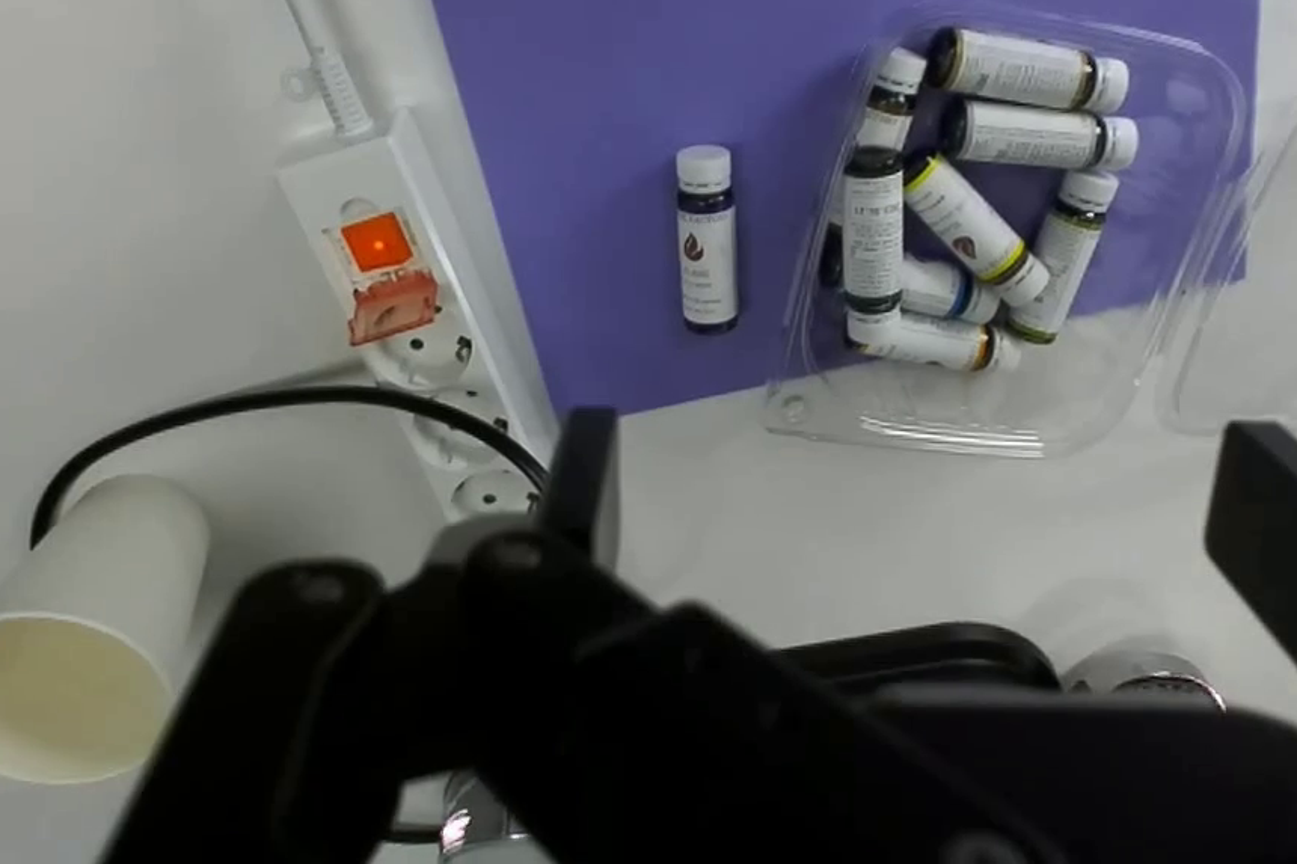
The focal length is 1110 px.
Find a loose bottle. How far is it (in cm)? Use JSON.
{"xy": [711, 237], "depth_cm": 45.0}
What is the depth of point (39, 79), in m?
0.414
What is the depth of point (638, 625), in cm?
9.6
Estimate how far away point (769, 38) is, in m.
0.439
